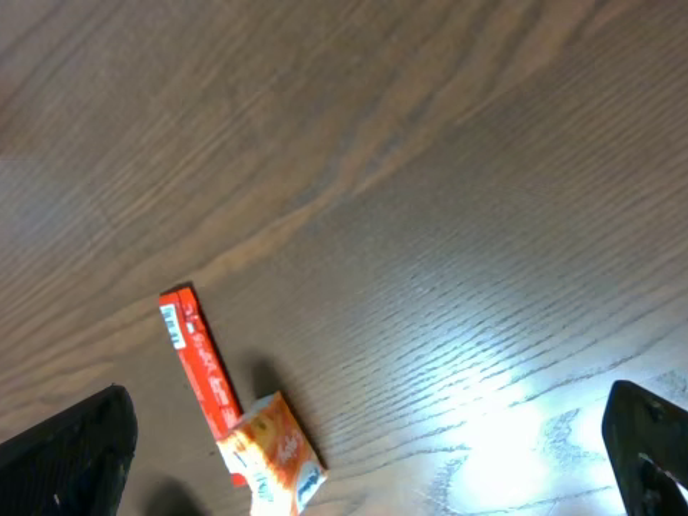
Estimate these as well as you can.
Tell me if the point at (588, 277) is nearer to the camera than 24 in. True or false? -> true
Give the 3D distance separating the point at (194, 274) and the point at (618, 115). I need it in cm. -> 28.4 cm
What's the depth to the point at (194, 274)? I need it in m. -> 0.340 m
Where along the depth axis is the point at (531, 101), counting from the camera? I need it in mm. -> 243 mm
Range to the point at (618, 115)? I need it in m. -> 0.232 m
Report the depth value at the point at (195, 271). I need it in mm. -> 339 mm
